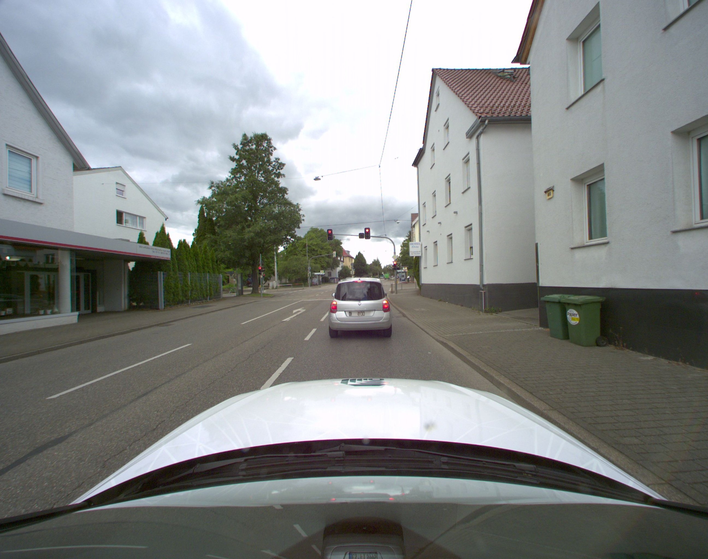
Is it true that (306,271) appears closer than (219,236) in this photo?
No

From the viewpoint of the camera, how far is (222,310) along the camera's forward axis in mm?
15561

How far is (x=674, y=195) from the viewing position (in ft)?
13.3

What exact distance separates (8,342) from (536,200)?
1461 cm

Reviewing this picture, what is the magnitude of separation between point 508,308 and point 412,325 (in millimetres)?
4008

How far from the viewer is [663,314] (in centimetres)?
409

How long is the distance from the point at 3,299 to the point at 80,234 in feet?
15.6

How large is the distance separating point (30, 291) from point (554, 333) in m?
19.4

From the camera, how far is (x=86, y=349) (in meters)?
6.90

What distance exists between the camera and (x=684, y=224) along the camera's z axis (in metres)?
4.01

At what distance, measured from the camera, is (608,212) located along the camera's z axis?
4937 mm

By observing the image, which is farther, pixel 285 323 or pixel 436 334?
pixel 285 323

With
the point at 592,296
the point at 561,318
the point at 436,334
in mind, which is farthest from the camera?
the point at 436,334

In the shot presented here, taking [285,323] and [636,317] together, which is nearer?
[636,317]

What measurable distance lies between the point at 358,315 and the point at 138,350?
5299 mm

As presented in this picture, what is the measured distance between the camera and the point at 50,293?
48.7ft

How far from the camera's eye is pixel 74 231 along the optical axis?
1040cm

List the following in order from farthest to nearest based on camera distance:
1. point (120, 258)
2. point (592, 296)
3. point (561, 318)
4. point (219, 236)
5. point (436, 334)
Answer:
point (219, 236)
point (120, 258)
point (436, 334)
point (561, 318)
point (592, 296)

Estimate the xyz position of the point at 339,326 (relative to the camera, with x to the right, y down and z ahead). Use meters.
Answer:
(-0.49, 1.20, 6.58)

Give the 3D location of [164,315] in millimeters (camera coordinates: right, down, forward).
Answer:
(-9495, 1803, 12929)

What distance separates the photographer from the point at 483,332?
6.61m

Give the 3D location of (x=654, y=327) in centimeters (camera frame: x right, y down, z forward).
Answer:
(471, 78, 422)

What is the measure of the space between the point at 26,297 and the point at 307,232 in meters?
64.8
